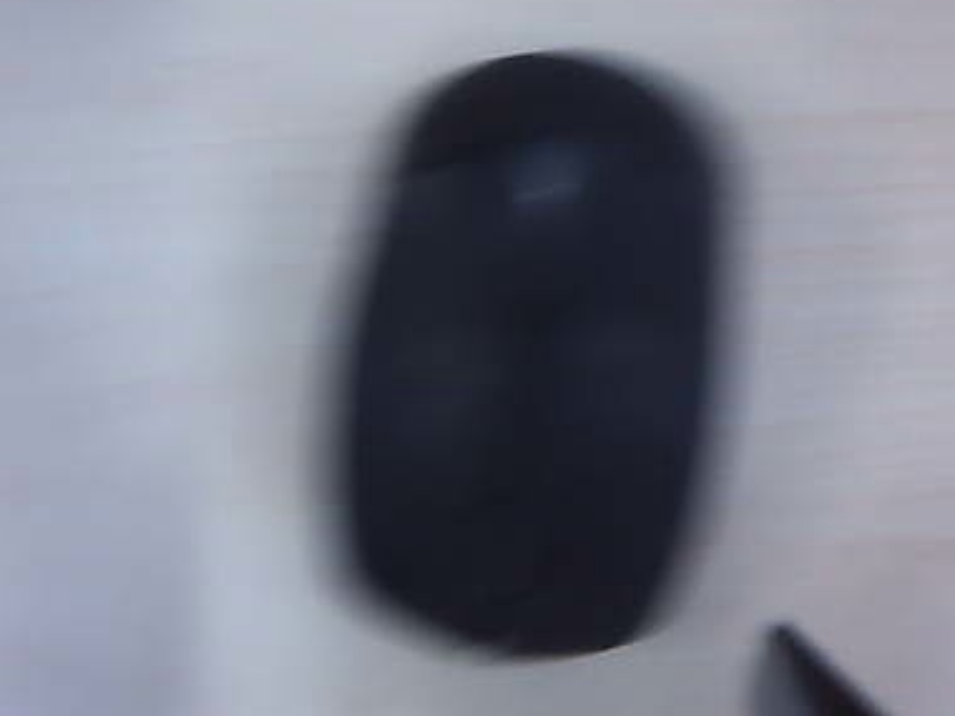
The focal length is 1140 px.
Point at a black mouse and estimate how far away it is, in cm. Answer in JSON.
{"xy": [529, 352], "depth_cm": 17.5}
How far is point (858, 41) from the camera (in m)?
0.192
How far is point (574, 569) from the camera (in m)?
0.186
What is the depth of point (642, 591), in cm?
18.9
